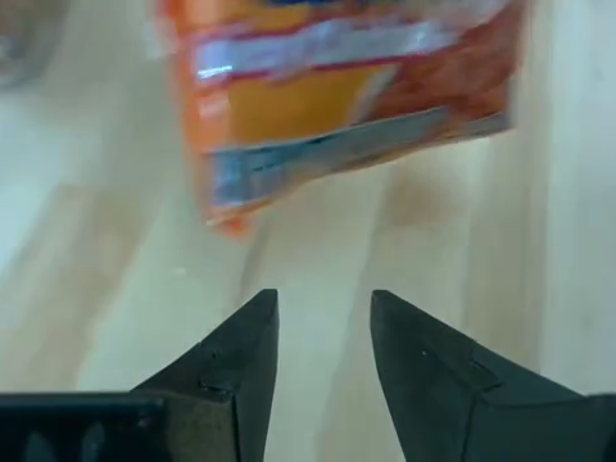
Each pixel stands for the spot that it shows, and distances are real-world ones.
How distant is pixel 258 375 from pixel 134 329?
0.100 metres

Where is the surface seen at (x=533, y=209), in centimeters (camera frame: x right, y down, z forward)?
(10.3, -1.0, 19.6)

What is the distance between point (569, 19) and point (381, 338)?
0.813ft

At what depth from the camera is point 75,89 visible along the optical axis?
0.615 feet

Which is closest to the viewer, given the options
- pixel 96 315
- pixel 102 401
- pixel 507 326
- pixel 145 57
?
pixel 102 401

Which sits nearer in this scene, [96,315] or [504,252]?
[96,315]

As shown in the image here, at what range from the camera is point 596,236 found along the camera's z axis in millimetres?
195

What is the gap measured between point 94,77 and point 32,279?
0.098 metres

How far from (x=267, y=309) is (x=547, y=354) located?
0.138 m

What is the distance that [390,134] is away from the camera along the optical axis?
0.133m

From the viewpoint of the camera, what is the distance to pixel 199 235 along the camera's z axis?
17.1cm

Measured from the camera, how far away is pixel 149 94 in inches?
7.54

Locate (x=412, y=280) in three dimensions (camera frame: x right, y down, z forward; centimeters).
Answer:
(4.3, 2.1, 17.6)

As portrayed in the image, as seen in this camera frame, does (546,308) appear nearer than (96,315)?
No

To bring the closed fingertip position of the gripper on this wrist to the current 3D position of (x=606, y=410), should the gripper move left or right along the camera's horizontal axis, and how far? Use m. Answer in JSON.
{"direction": "right", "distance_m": 0.022}

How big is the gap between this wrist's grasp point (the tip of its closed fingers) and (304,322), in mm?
57

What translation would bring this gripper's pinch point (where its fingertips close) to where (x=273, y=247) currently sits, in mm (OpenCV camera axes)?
(-19, -13, 64)

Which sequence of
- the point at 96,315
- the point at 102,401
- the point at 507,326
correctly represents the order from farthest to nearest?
the point at 507,326 > the point at 96,315 > the point at 102,401

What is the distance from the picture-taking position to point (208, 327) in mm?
158

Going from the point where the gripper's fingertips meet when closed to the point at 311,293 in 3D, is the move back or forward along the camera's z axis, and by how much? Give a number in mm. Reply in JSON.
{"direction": "forward", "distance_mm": 59}

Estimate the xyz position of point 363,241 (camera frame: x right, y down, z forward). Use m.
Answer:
(0.024, 0.005, 0.180)

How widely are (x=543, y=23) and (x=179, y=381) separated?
0.275m

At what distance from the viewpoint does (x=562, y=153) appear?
0.210 m

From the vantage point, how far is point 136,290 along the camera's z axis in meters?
0.159

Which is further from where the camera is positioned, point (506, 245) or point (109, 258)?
point (506, 245)

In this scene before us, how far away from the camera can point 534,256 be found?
0.188 m

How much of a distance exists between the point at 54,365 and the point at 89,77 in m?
0.130
